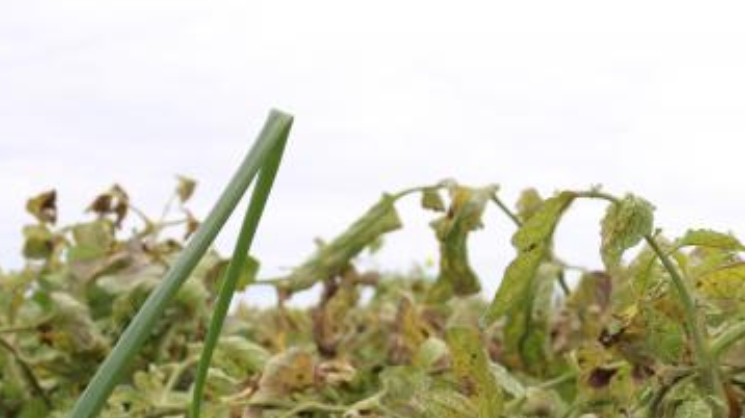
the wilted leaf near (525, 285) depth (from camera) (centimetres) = 92
